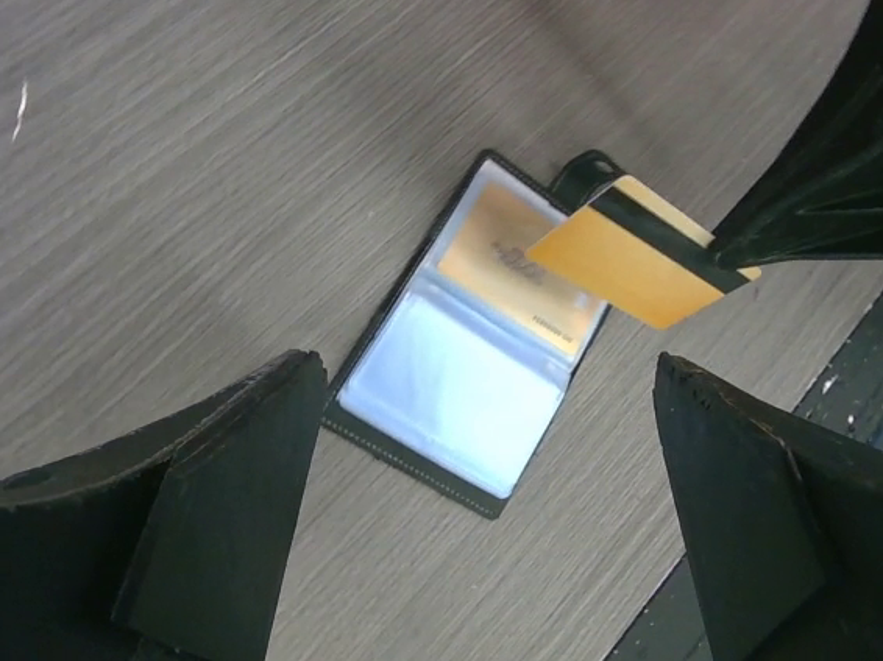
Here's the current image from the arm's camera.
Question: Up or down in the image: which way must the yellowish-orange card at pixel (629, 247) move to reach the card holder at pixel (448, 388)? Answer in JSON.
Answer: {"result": "down"}

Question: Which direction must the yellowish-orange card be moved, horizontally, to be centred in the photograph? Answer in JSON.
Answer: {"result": "left"}

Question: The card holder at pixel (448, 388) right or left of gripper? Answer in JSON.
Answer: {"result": "left"}

